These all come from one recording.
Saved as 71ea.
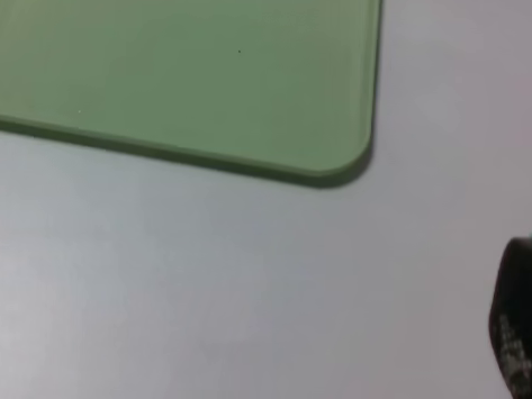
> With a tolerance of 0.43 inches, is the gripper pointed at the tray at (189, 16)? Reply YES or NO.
NO
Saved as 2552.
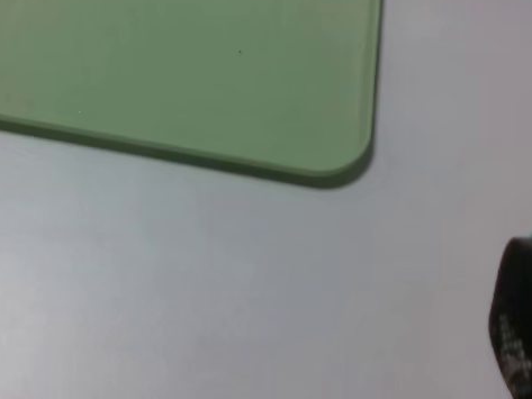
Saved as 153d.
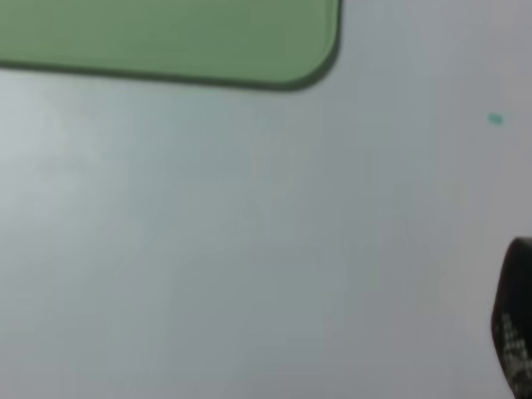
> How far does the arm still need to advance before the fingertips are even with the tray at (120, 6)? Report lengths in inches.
11.8 inches
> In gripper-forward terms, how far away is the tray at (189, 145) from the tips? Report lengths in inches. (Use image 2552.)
9.9 inches
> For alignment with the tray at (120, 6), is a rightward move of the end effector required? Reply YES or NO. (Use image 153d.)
NO
